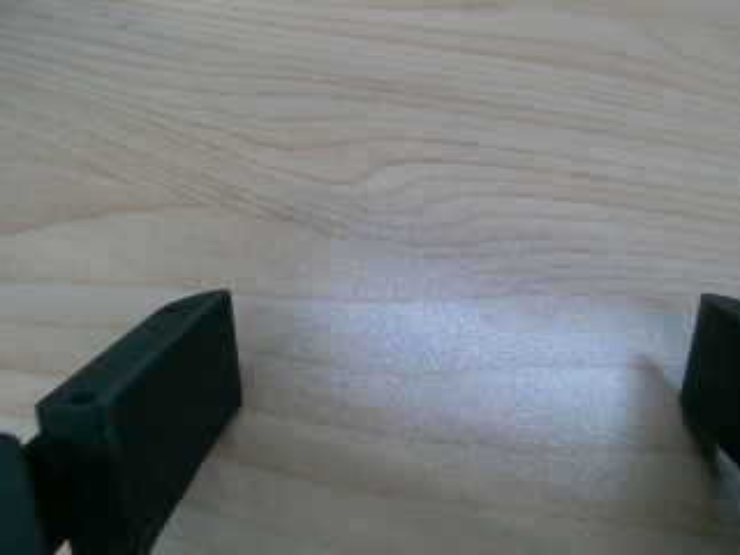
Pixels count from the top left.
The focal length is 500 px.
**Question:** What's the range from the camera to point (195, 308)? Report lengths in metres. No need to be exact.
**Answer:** It's about 0.07 m away.

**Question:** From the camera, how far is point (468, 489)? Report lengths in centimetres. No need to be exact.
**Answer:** 7 cm.

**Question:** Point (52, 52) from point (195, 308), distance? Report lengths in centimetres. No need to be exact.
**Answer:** About 9 cm apart.

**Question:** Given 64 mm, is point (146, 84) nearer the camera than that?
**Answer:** no

